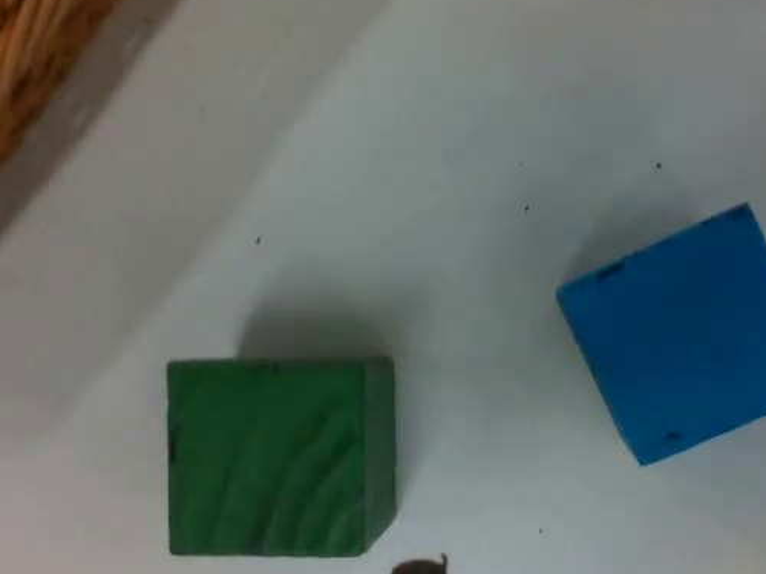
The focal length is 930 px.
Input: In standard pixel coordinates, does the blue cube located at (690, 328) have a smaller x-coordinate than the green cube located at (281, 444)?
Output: no
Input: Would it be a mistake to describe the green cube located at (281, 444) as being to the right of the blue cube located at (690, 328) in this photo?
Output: yes
